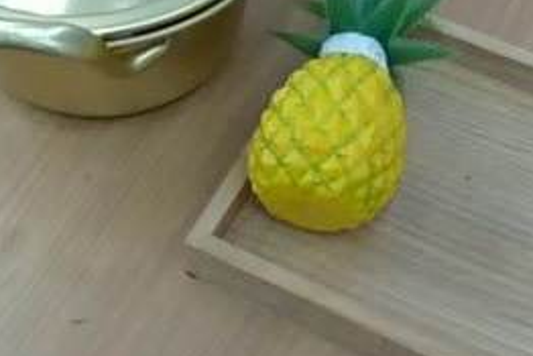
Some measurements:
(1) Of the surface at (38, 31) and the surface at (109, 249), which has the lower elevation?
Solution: the surface at (109, 249)
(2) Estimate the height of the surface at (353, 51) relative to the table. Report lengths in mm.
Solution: roughly 59 millimetres
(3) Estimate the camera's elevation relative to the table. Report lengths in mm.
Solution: roughly 290 millimetres
